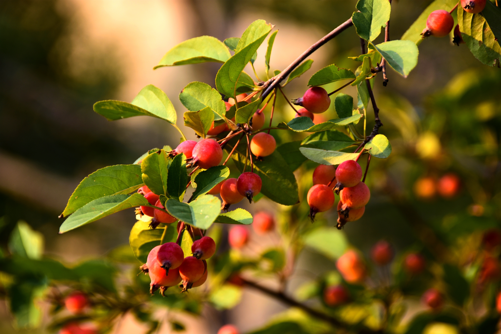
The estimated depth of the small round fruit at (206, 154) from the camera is 27.0 centimeters.
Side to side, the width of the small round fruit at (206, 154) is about 1.5 centimeters.
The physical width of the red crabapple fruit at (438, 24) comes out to 1.6 centimeters.
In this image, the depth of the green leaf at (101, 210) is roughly 24.0 centimeters.
